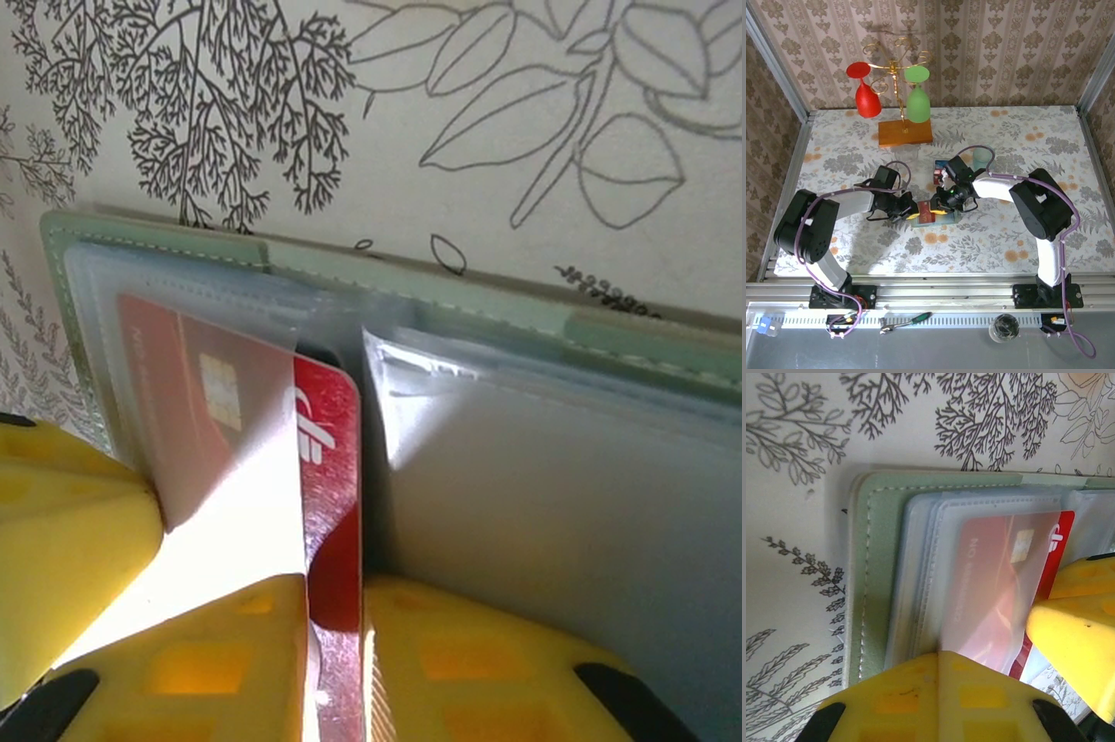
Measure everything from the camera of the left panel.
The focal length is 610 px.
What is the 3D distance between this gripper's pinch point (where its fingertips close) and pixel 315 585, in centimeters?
0.7

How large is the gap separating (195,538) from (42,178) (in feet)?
0.27

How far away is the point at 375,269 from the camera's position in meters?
0.08

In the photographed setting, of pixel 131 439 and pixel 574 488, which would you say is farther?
pixel 131 439

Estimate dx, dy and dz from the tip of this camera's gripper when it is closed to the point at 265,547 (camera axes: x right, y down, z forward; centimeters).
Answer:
(-1.3, -0.5, 1.1)

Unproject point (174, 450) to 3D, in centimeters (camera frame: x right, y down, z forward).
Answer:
(-3.6, 1.5, 10.9)

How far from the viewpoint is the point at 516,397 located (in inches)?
2.60

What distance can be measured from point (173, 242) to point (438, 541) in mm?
63

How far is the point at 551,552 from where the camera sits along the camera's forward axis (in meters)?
0.07

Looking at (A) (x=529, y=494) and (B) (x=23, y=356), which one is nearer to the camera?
(A) (x=529, y=494)

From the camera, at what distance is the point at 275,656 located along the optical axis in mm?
65

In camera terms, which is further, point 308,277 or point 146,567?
point 146,567

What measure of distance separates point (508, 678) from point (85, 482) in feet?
0.27

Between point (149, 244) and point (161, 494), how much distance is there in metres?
0.05

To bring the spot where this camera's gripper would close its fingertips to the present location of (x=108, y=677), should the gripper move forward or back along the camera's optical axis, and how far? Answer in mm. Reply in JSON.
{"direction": "back", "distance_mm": 33}

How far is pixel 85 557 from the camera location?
0.342 feet

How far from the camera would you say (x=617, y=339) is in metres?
0.06

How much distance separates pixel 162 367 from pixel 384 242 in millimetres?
48

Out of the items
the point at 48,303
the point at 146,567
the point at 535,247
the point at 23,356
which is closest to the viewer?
the point at 535,247

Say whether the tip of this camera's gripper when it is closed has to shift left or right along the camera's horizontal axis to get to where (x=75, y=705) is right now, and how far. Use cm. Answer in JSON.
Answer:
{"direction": "left", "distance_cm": 2.3}

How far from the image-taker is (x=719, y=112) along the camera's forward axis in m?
0.05

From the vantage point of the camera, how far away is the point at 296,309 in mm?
79

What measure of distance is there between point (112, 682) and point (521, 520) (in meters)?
0.05

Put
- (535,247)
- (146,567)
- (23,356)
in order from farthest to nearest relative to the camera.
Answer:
(23,356), (146,567), (535,247)

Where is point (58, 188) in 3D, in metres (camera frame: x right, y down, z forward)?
(-0.064, -0.037, 0.118)

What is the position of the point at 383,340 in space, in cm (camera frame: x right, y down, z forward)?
(0.1, -0.4, 7.3)

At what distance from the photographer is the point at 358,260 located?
77 mm
